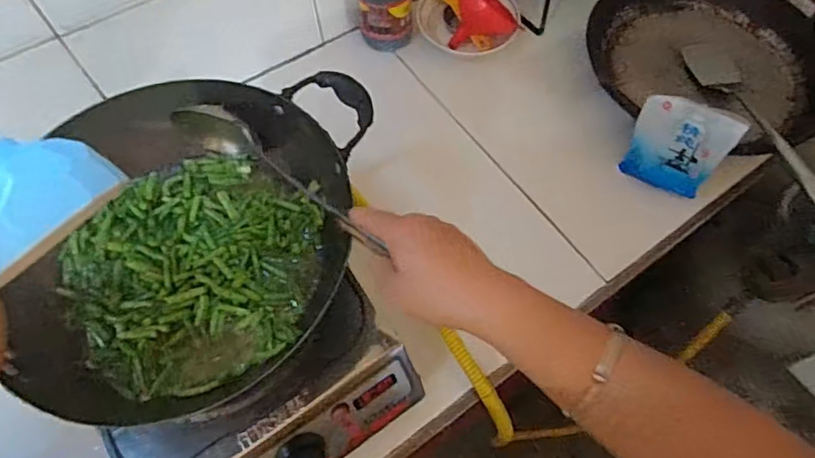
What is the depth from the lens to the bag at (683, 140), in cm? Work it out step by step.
Edge pixels: (641, 108), (738, 145)
Physical size parallel to the image plane ≈ 14.2 cm
Apparent size = √((738 − 641)² + (145 − 108)²) = 104 px
Focal length ≈ 570 px
Depth = focal length × physical size / apparent size = 570 × 14.2 / 104 = 77.8 cm
